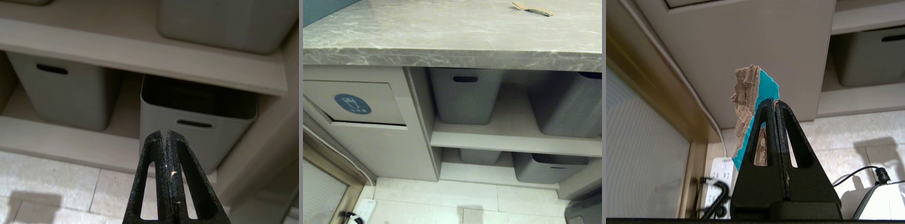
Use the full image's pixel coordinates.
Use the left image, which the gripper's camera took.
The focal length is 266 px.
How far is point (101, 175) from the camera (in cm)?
83.2
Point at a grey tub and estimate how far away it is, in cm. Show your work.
Location: (196, 118)
Opposite edges: (140, 117), (243, 135)
Size in the image = √((243 - 140)² + (135 - 117)²) = 105 px
True size ≈ 23.7 cm
Depth = focal length × true size / size in the image = 266 × 23.7 / 105 = 60.0 cm
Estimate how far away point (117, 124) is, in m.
0.878
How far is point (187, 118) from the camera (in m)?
0.571
